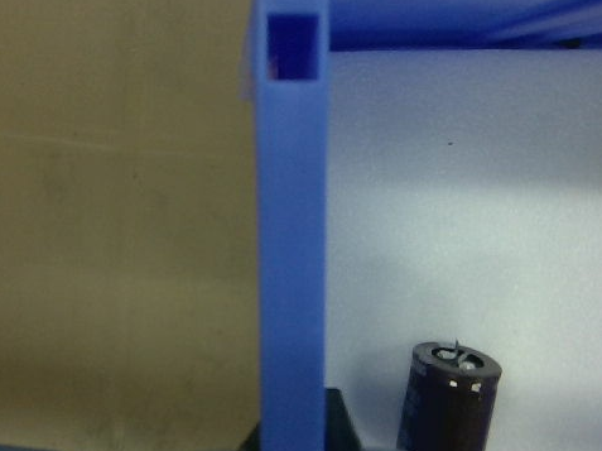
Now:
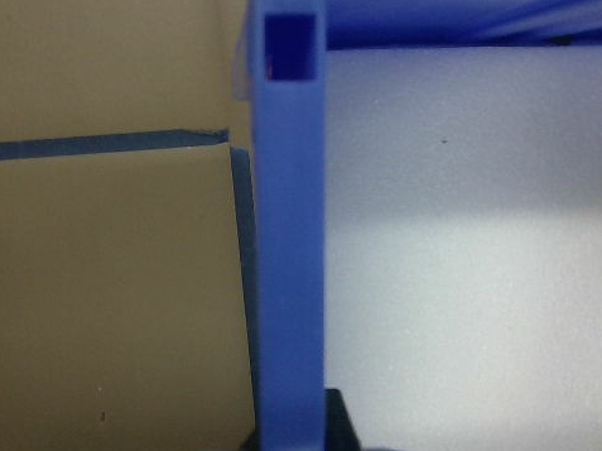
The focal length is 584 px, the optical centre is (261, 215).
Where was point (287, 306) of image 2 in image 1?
moved
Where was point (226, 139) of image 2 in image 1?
out of view
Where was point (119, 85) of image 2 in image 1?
out of view
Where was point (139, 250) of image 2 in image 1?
out of view
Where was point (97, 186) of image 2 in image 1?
out of view
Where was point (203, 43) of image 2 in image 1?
out of view
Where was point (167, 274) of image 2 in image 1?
out of view
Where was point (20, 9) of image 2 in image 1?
out of view
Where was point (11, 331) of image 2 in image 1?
out of view
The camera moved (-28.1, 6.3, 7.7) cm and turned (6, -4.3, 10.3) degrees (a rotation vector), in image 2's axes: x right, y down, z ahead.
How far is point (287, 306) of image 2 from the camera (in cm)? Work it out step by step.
Same point in image 1: it moved, so can't triangulate
Depth by eye ≈ 10.7 cm
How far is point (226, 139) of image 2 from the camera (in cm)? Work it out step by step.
Same point in image 1: out of view, so can't triangulate
Depth by eye ≈ 31.5 cm
